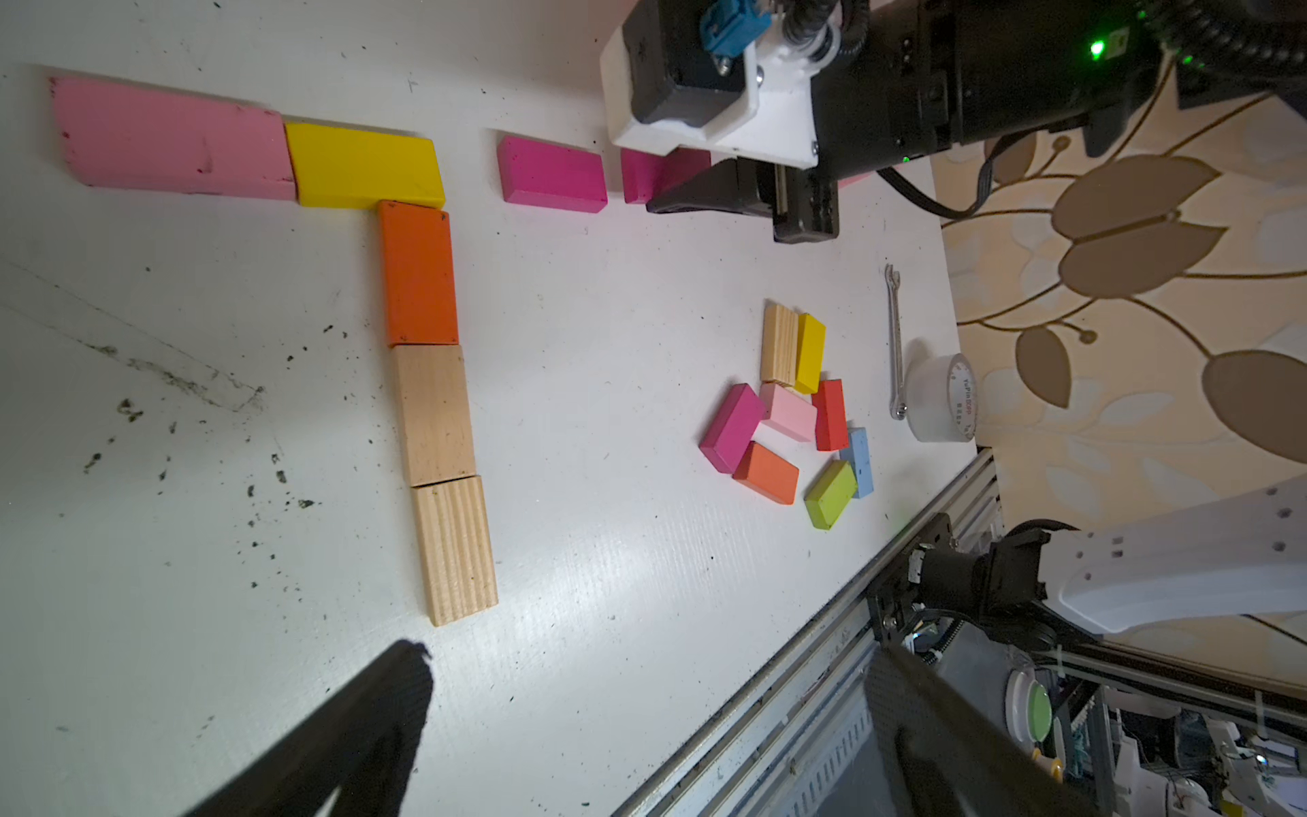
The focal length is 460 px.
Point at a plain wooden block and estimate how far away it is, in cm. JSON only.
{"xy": [460, 588], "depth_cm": 21.1}
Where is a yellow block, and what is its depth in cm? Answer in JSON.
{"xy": [356, 168], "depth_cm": 19.7}
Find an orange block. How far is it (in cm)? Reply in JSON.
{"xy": [415, 228], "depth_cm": 20.9}
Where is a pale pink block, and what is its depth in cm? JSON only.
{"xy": [143, 140], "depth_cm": 15.8}
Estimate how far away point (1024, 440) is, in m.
0.657
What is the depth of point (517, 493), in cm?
24.5
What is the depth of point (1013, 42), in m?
0.174
